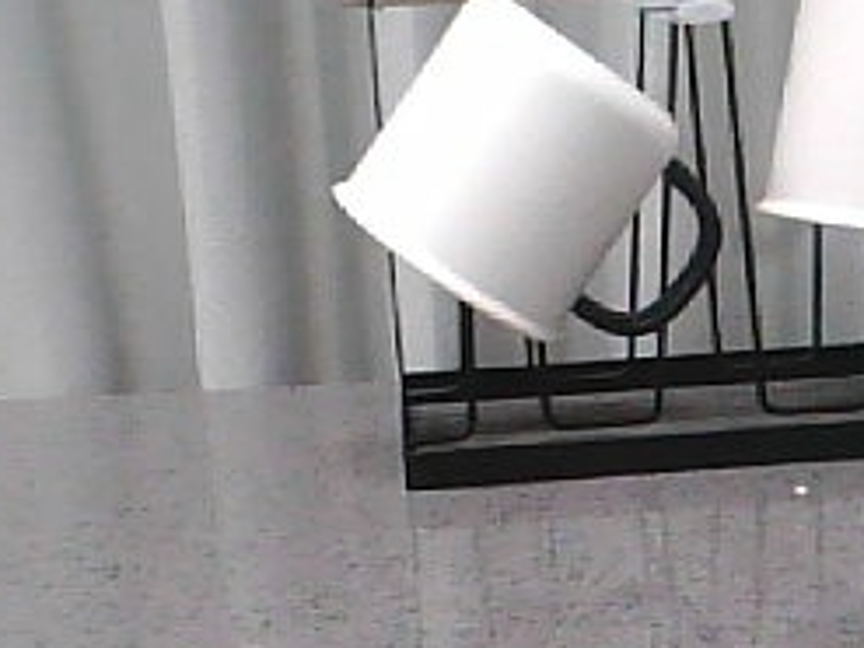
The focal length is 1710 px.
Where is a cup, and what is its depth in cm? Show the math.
Pixel: (515, 159)
Opposite edges: (471, 304), (629, 81)
Span in pixels = sqrt((629 - 471)^2 + (304 - 81)^2) = 273 px
Real span ≈ 8.8 cm
Distance = focal length * real span / span in pixels = 1710 * 8.8 / 273 = 55.1 cm
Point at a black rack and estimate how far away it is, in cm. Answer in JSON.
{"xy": [711, 394], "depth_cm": 72.6}
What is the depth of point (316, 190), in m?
0.78
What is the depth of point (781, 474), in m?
0.61
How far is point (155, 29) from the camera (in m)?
0.75
